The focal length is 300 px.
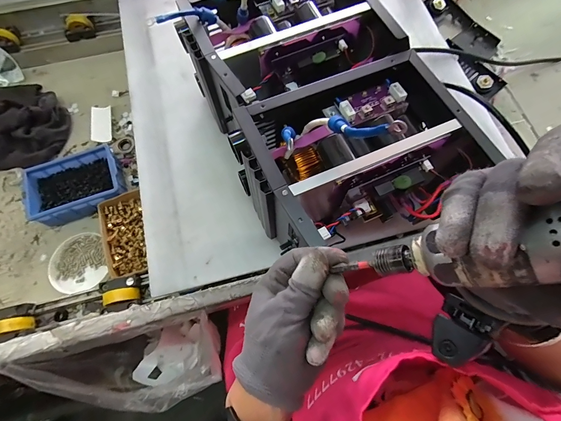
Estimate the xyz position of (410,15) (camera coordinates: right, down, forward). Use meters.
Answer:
(0.263, -0.391, 0.607)

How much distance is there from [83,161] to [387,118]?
506 millimetres

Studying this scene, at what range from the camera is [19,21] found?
61.7 centimetres

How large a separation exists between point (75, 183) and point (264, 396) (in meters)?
0.493

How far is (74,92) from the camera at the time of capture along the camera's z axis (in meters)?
0.626

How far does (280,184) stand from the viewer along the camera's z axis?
0.966 feet

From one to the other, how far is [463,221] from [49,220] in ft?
1.930

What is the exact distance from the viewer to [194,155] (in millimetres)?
478

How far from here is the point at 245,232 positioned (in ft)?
1.418

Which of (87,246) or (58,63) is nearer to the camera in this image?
(87,246)

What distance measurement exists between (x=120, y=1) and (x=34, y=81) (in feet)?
0.789

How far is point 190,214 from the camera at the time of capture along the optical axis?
0.448 m

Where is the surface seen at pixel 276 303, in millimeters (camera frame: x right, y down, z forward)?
(-3, 71, 228)

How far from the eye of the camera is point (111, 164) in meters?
0.516

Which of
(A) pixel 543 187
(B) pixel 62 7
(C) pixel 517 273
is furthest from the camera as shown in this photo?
(B) pixel 62 7

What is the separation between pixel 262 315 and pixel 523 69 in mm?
784

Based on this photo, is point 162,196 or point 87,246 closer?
point 162,196

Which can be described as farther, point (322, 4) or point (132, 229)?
point (132, 229)

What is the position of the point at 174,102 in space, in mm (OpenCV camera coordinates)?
(-179, -182, 514)

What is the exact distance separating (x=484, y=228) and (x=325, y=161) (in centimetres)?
20.9

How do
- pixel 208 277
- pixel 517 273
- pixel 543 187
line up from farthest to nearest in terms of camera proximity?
pixel 208 277 → pixel 517 273 → pixel 543 187

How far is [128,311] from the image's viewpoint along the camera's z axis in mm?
399

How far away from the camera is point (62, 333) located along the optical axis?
1.280 feet
